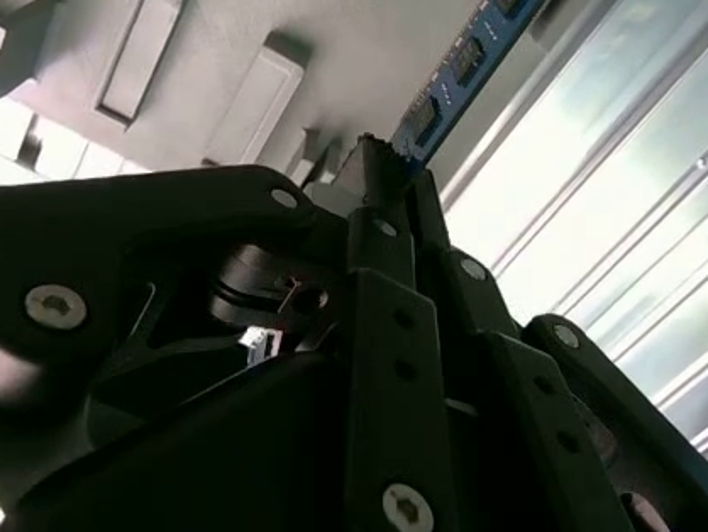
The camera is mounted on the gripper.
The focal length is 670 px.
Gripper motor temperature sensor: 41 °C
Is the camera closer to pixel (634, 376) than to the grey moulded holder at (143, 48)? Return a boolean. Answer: false
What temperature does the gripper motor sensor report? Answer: 41 °C
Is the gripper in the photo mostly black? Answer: Yes, mostly black
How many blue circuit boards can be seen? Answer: One
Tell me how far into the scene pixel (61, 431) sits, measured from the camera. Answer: roughly 7.4 cm
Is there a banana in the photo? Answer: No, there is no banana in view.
